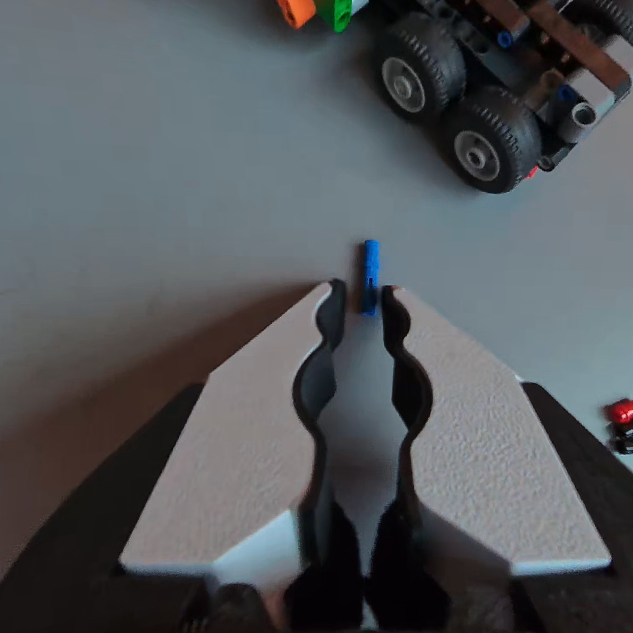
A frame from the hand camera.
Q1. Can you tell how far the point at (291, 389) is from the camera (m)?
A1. 0.093

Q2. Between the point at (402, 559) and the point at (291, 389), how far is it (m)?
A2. 0.080

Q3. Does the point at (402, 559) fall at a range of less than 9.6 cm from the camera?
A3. no

